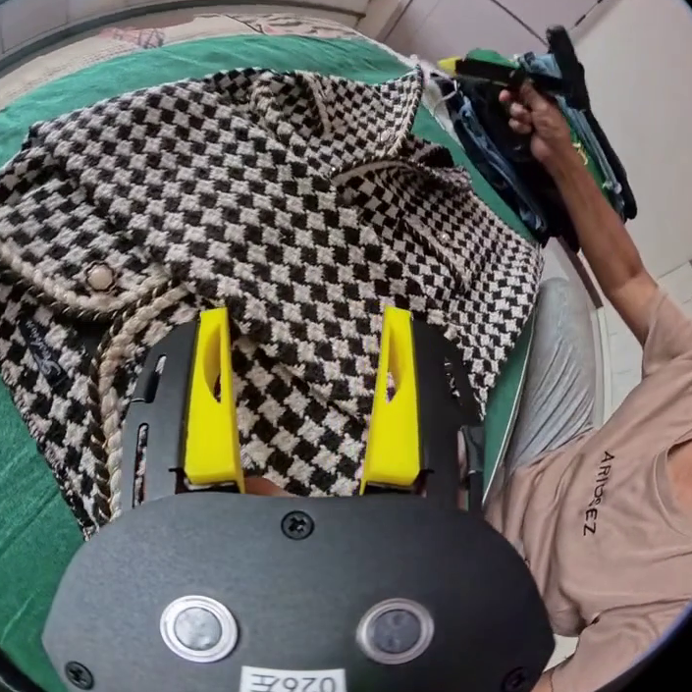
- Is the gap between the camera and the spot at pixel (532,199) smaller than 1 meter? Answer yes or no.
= Yes
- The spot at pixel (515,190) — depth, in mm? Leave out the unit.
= 597
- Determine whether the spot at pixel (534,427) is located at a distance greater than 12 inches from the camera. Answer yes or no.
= Yes
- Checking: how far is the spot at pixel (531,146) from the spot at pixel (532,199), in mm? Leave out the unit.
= 149
